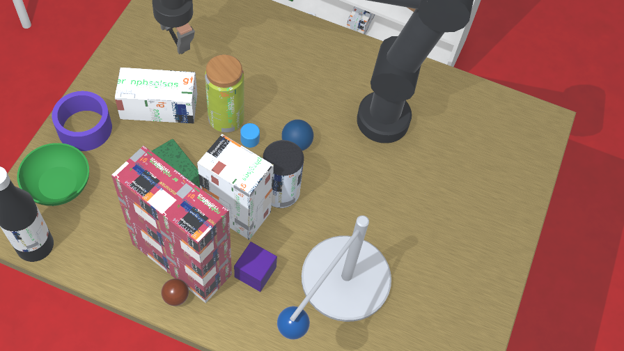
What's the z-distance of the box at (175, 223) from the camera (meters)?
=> 1.06 meters
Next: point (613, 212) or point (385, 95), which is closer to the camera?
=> Point (385, 95)
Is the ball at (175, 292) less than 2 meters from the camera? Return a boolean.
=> True
